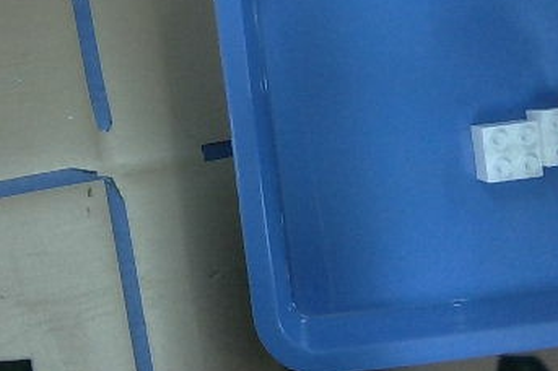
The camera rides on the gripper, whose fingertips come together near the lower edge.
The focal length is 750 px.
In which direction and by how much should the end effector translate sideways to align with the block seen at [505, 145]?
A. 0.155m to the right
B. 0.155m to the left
A.
